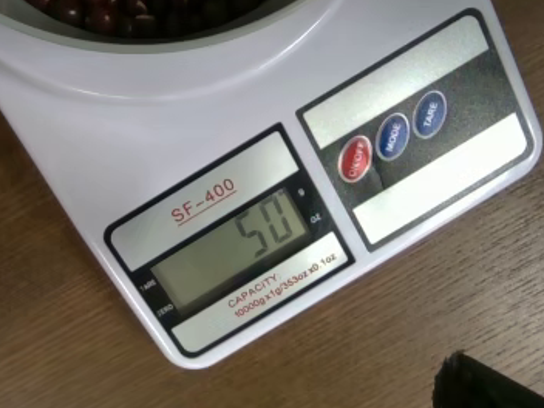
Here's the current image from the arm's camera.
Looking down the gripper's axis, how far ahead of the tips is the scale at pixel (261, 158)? Approximately 3.2 inches.
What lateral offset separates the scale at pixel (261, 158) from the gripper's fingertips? 0.7 inches right, approximately.
